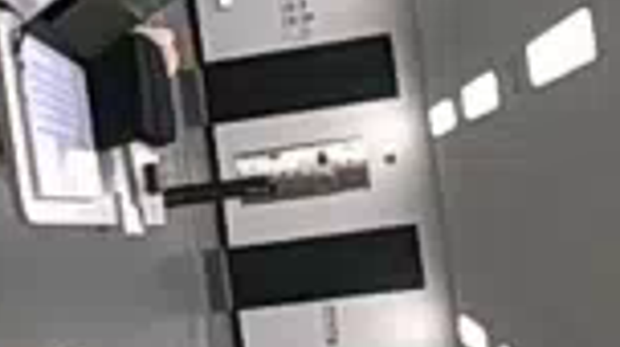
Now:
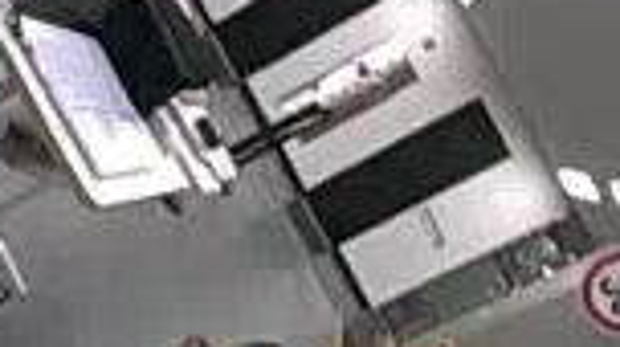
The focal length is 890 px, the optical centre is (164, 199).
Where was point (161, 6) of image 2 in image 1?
[149, 61]
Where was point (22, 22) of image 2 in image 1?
[25, 40]
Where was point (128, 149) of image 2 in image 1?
[74, 177]
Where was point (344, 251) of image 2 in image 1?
[242, 316]
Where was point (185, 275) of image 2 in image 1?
[86, 288]
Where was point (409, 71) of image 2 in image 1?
[363, 176]
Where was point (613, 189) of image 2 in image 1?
out of view
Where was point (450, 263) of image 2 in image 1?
out of view
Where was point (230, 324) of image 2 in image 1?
out of view
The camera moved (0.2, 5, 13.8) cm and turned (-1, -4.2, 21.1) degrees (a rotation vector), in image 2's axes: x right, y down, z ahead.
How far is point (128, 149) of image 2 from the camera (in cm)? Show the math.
Same point in image 1: (74, 177)
Lens distortion: small
Corrected for the turn = (74, 177) rotated by (1, 4.2, -21.1) degrees = (133, 184)
Disparity in y = 184 − 149 = 35 px
Pixels from centre = 184 − 199 = -15 px
Depth = (focal length × move down − pixels from centre × move ahead) / disparity = (890 × 5 − (-15) × 13.8) / 35 = (4450 − (-207)) / 35 = 4657 / 35 = 133.1 cm
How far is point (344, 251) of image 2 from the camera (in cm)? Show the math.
Same point in image 1: (242, 316)
Lens distortion: small
Corrected for the turn = (242, 316) rotated by (1, 4.2, -21.1) degrees = (341, 254)
Disparity in x = 341 − 344 = -3 px, too small to triangulate
Depth ≈ 962.6 cm
